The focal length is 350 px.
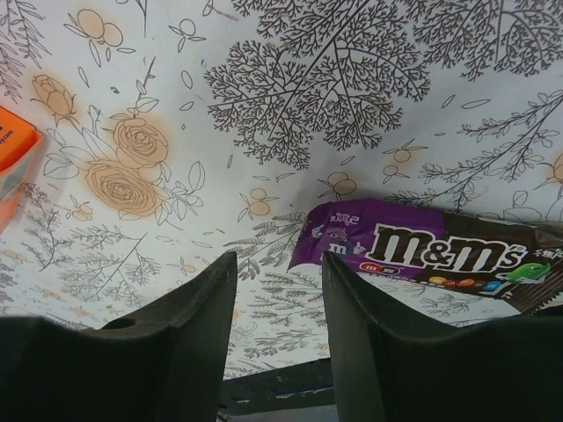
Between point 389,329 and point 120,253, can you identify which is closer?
point 389,329

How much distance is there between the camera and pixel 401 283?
0.216 meters

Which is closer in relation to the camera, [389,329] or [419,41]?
[389,329]

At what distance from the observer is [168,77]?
0.136m

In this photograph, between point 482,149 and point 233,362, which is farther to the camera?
point 233,362

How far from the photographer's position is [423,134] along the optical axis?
13.7cm

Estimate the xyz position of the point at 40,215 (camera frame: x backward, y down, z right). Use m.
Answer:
(-0.222, 0.001, -0.156)

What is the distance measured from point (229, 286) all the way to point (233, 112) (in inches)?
2.78

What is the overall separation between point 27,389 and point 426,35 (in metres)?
0.129

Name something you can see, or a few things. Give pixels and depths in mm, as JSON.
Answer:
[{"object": "purple wrapper", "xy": [422, 251], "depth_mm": 165}]

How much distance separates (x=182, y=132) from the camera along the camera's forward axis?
6.09 inches

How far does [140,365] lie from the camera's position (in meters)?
0.050

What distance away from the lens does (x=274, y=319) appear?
283 millimetres

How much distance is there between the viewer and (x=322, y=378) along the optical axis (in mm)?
377

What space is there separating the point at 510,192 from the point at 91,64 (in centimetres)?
18.5

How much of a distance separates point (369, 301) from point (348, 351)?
1.3 cm

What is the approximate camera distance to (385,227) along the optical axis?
0.522ft

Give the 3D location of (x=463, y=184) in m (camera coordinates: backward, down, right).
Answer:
(-0.152, -0.014, 0.080)
